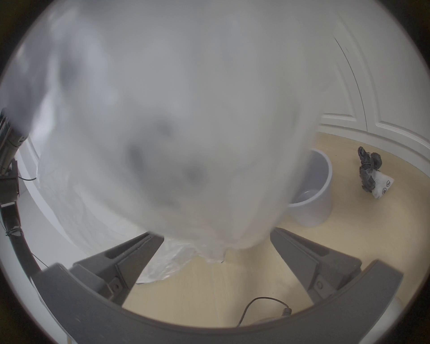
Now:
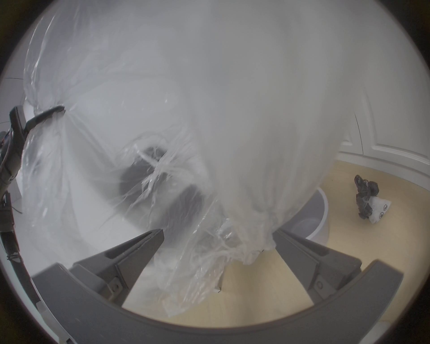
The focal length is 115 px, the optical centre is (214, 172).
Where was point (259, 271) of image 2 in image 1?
[262, 241]
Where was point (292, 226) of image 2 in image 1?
[295, 197]
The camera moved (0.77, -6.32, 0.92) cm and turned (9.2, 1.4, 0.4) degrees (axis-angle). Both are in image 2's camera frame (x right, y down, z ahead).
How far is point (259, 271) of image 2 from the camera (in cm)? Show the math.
In image 1: (262, 241)
Lens distortion: too large to triangulate
Estimated depth ≈ 42.2 cm
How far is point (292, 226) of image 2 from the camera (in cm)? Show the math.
In image 1: (295, 197)
Lens distortion: too large to triangulate
Estimated depth ≈ 43.9 cm
